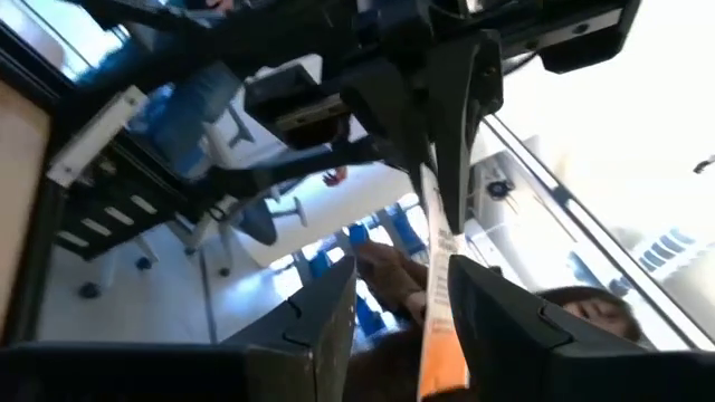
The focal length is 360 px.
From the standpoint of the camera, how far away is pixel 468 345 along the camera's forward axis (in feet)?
0.289

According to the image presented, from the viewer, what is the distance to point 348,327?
85 millimetres

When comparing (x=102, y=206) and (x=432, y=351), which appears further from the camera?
(x=102, y=206)

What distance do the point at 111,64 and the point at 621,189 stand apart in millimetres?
2927

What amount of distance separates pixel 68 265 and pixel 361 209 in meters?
2.245

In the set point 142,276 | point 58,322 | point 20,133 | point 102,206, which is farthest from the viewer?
point 142,276

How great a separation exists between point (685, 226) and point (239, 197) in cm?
222.8

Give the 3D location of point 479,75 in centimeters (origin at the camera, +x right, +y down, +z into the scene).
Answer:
(5.7, -6.2, 17.3)

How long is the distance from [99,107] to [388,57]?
1.595 feet

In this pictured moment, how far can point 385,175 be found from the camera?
325.9 cm

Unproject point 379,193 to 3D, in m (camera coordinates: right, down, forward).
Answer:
(0.171, -0.102, 3.307)

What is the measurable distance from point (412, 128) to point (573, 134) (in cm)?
315.0

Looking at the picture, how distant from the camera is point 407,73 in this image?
0.167m

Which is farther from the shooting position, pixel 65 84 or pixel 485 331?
pixel 65 84

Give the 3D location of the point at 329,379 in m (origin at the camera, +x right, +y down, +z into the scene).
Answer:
(-0.006, 0.033, 0.068)

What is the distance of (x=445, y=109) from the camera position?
154 mm

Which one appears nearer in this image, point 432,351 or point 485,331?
point 485,331

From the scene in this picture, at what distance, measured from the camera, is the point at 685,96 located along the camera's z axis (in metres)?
1.916

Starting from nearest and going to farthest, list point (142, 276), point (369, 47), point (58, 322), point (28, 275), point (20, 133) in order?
point (369, 47) → point (28, 275) → point (20, 133) → point (58, 322) → point (142, 276)

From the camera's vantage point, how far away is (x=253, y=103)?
0.190 metres

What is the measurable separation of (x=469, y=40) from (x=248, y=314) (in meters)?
3.010

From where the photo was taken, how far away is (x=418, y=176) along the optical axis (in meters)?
0.156

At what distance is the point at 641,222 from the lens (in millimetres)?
2390
